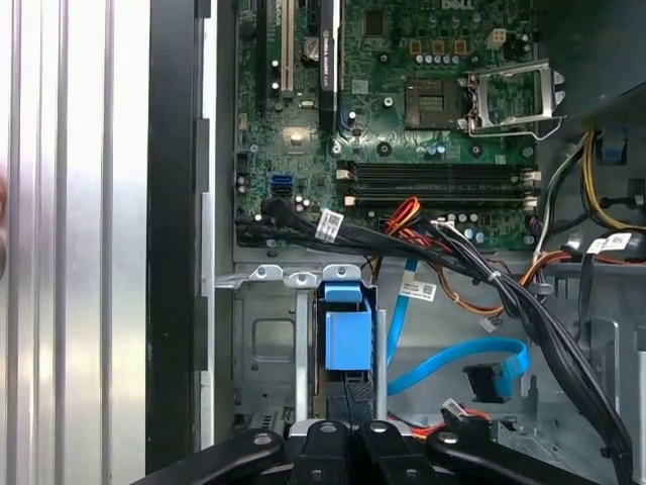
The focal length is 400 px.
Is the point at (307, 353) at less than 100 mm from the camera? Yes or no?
No.

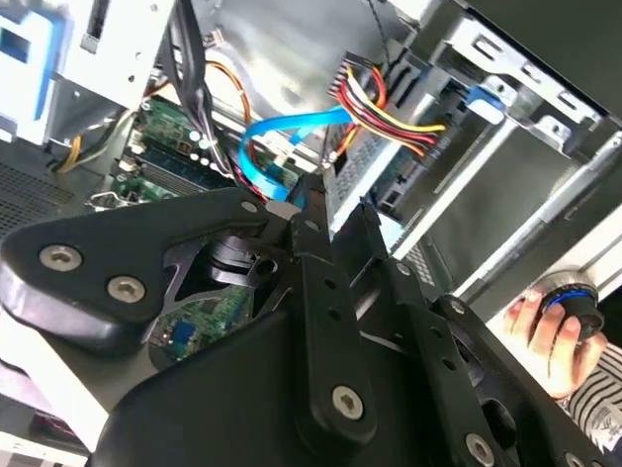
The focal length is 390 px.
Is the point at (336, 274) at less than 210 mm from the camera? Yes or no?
Yes.

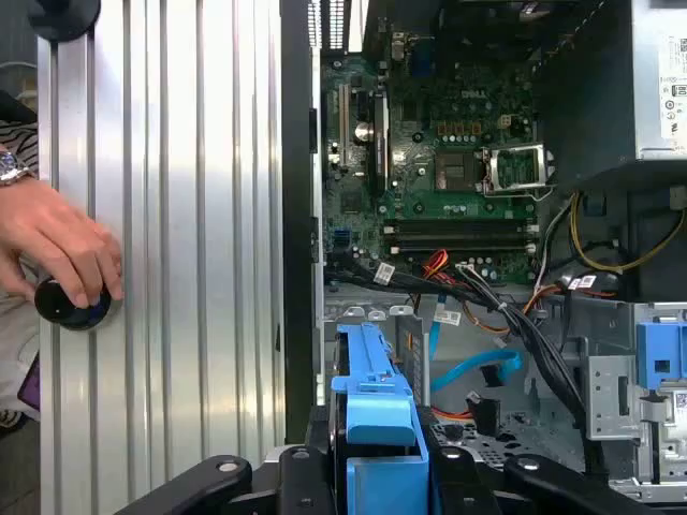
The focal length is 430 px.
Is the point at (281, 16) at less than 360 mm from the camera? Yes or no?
Yes.

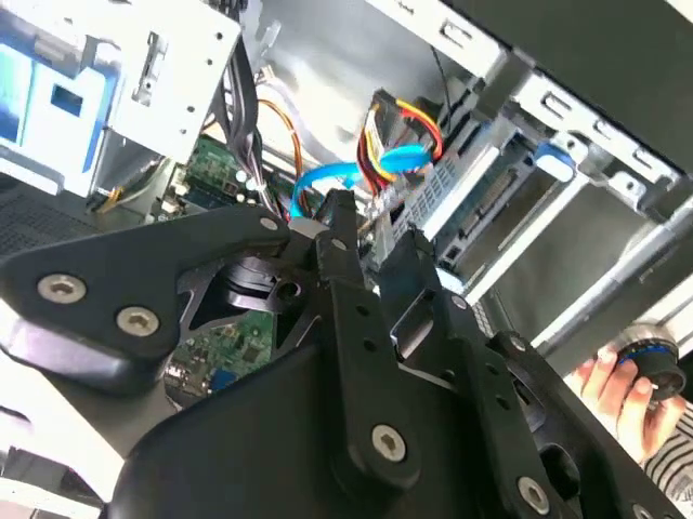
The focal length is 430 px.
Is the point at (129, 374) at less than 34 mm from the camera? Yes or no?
No.

